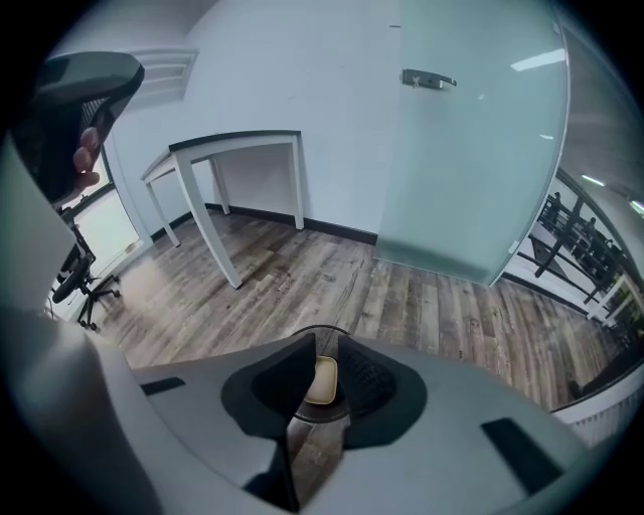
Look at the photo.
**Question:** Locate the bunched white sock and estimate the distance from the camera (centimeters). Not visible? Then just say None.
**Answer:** None

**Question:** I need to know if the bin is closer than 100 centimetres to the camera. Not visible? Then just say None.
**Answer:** Yes.

